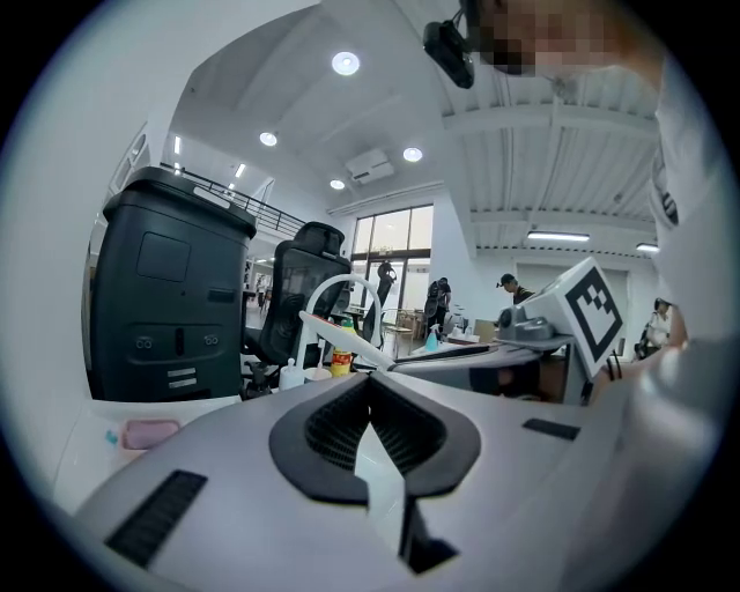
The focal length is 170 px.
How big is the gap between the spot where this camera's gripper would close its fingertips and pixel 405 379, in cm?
2.2

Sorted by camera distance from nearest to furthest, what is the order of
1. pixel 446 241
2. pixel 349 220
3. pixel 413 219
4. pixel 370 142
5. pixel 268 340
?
pixel 268 340, pixel 370 142, pixel 446 241, pixel 413 219, pixel 349 220

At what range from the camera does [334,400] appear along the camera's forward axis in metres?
0.07

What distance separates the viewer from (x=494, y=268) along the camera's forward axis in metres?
4.03

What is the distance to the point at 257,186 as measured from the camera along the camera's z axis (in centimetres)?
478.9

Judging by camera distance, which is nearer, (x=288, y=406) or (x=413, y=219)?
(x=288, y=406)

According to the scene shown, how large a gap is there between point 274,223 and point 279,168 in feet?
6.07

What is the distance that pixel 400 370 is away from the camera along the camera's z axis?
12.2cm

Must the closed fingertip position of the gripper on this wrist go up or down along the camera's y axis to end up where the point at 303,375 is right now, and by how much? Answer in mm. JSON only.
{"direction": "down", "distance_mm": 136}

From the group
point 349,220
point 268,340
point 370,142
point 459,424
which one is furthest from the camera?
point 349,220

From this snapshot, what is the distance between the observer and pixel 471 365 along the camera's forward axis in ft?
0.32

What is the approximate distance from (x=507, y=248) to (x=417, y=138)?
11.739 feet

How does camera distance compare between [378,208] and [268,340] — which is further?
[378,208]

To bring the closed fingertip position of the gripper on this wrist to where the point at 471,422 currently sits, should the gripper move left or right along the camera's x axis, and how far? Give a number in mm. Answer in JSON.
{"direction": "right", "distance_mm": 32}

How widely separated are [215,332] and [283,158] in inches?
238.34

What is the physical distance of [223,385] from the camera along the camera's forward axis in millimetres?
513

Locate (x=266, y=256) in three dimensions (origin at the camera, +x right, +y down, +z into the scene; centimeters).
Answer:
(-327.7, -111.6, 512.1)

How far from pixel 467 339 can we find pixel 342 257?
2.01 metres

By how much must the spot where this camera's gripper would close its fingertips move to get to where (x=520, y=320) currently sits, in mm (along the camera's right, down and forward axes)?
(125, -27, 12)

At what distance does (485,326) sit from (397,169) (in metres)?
5.06

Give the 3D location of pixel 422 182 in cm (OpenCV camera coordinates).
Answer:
(166.1, -331.2, 469.0)

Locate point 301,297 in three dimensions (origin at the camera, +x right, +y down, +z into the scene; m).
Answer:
(-0.357, 0.038, 0.897)

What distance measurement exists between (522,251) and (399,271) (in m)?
3.64

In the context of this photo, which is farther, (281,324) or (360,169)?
(360,169)

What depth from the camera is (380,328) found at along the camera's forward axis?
478 mm

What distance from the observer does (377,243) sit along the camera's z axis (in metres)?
6.25

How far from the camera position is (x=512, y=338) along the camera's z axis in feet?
0.40
